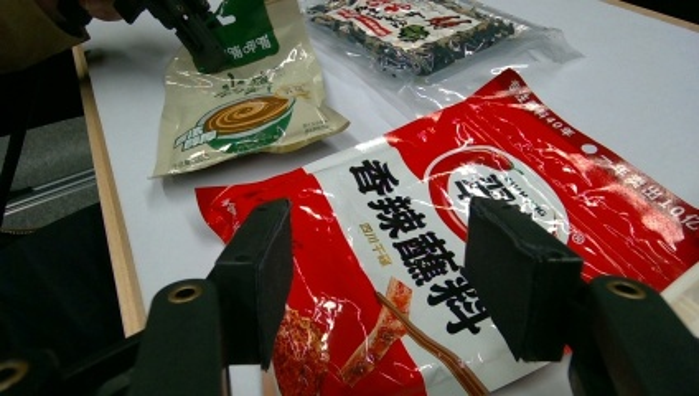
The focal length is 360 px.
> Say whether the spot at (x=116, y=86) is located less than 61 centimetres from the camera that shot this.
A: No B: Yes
B
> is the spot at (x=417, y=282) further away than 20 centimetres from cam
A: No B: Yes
A
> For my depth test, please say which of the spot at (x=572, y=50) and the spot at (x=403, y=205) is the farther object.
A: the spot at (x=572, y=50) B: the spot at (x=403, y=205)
A
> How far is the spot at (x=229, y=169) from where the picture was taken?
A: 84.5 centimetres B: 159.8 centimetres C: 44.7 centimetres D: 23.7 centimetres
D
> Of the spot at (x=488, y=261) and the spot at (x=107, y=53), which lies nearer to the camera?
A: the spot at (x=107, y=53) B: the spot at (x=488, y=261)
B
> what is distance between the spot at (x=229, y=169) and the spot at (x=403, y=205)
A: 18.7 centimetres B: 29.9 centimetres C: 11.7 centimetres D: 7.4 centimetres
C
